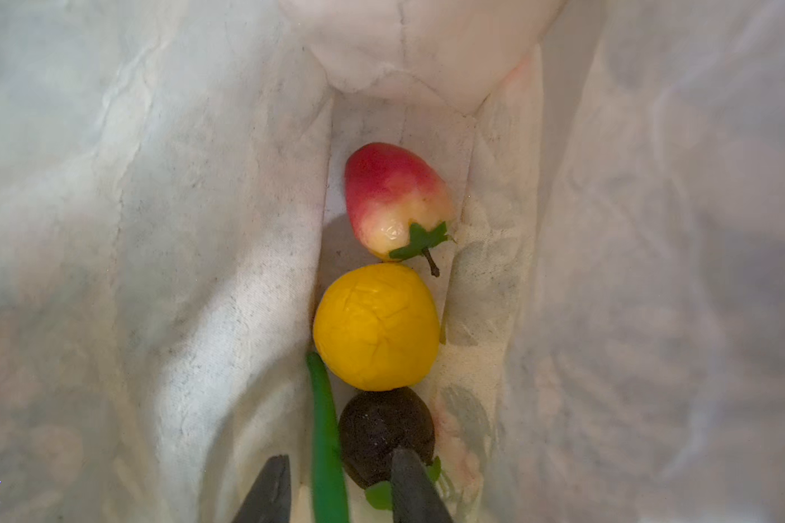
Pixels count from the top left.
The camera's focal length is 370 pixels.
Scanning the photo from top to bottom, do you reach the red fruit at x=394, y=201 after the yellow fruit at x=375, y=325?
no

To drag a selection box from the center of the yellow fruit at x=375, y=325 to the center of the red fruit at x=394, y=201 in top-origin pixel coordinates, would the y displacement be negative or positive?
negative

